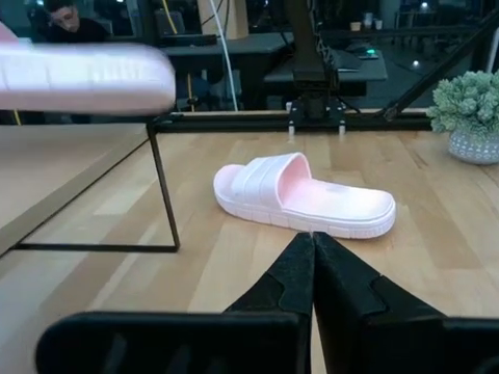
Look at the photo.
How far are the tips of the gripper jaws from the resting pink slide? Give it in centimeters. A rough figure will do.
About 31 centimeters

